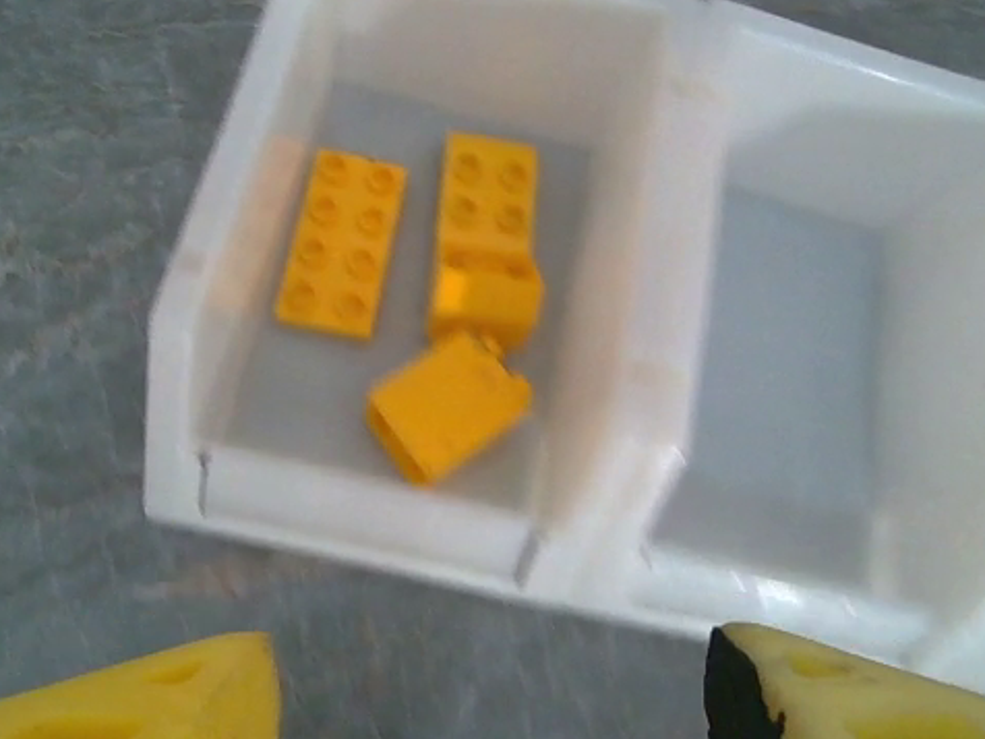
Within 1.3in, is the end effector aimed at the yellow-orange legos located at <342, 243>?
A: No
B: Yes
A

if the hand moves 2.9in straight ahead, does it still fall short of the tray located at <445, 528>
A: Yes
B: No
A

With 12in more along my pointing direction, would I still be short of the yellow-orange legos located at <342, 243>?
A: Yes
B: No
B

Give me the side offset to the tray located at <445, 528>, measured from the fingertips.
0.4in to the left.

